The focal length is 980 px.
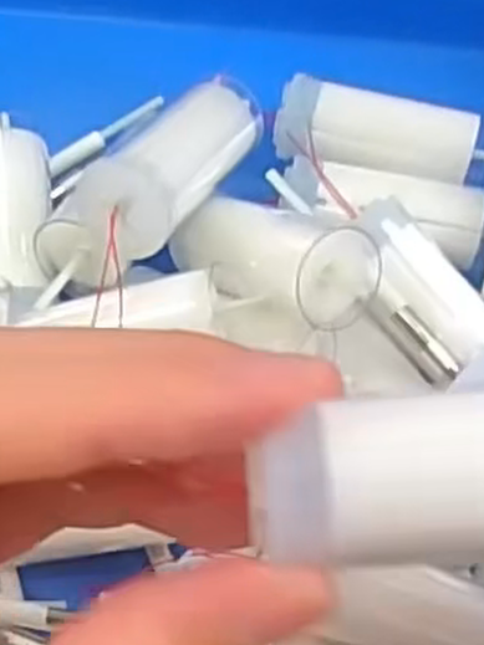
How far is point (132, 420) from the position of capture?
10.3 cm

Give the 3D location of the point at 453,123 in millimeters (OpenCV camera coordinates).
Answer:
(51, -48, 250)

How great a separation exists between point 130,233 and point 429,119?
0.090 m

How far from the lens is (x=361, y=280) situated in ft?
0.665

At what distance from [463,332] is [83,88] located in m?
0.134

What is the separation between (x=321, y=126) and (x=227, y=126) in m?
0.029

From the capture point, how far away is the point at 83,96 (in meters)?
0.282

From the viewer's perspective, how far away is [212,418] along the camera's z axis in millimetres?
105

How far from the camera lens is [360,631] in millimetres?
191

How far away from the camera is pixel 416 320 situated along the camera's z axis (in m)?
0.212

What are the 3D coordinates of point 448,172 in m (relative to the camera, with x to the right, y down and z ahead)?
(0.051, -0.036, 0.251)

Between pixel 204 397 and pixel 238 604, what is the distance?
2.6 cm

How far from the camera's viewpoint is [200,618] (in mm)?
110

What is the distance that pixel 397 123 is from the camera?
25.0 cm

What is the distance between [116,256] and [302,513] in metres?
0.104

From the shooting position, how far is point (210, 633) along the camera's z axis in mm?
110

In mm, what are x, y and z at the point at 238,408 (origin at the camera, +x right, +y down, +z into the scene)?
(0, 9, 106)
